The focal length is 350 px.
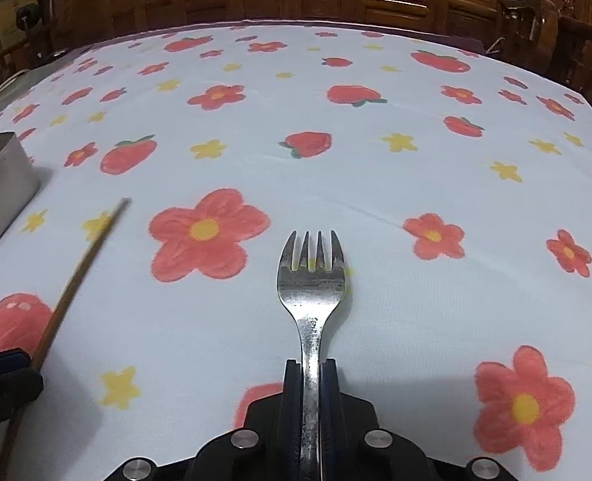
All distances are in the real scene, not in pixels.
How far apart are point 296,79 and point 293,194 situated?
0.185 m

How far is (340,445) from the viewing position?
0.073 metres

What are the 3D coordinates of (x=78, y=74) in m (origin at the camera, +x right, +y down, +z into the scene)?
(-0.400, -0.322, 0.492)

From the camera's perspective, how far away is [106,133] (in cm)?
28.6

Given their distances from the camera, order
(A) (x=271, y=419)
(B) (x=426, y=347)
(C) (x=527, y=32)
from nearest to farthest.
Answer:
(A) (x=271, y=419), (B) (x=426, y=347), (C) (x=527, y=32)

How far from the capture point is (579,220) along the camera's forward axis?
185 mm

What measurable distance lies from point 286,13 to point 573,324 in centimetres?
125.7

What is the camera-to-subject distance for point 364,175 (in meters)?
0.212

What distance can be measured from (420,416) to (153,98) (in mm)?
367

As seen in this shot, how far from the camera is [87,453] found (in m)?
0.105

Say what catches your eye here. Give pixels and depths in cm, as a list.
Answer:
- flower-and-strawberry tablecloth [424, 161]: 22.2 cm
- metal fork [311, 273]: 14.2 cm

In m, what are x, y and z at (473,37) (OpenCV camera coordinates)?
(0.548, -0.674, 0.862)

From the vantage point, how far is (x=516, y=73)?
1.284 ft

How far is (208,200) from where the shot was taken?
0.202 meters

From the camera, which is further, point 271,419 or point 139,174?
point 139,174

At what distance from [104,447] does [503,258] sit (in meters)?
0.215

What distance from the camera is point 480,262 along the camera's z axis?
0.162 meters

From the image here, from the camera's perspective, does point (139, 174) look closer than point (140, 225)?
No
